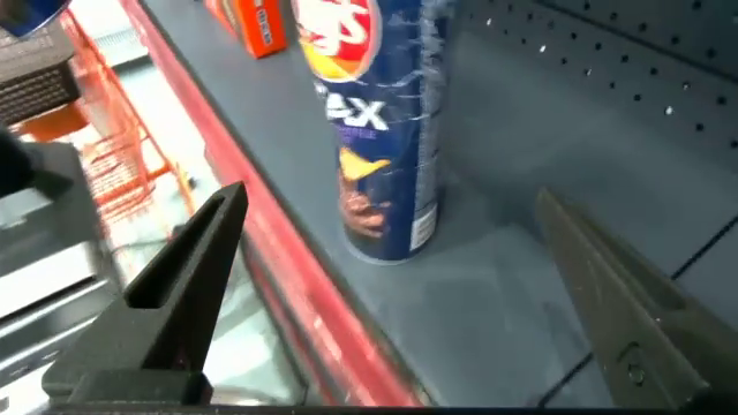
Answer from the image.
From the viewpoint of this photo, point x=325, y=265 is 28.2 cm away.
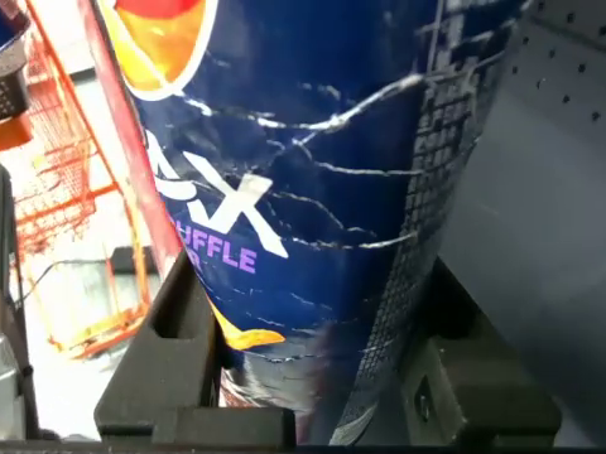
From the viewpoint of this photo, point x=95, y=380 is 97.3 cm away.
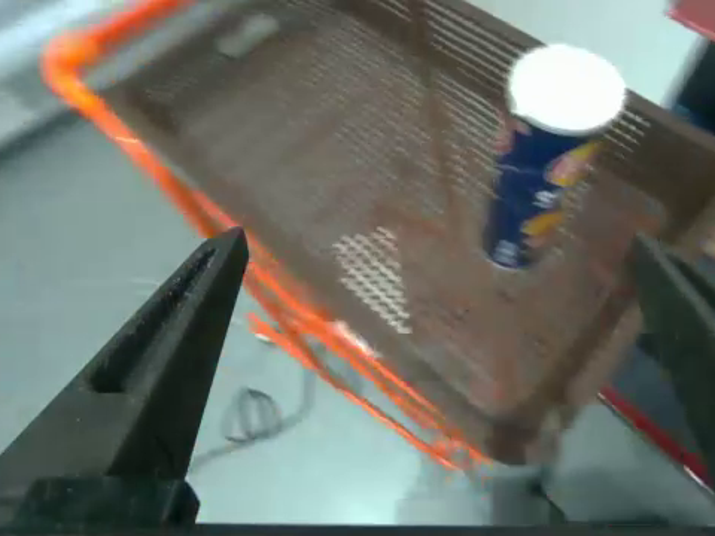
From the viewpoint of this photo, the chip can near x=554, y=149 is 32.8 cm away.
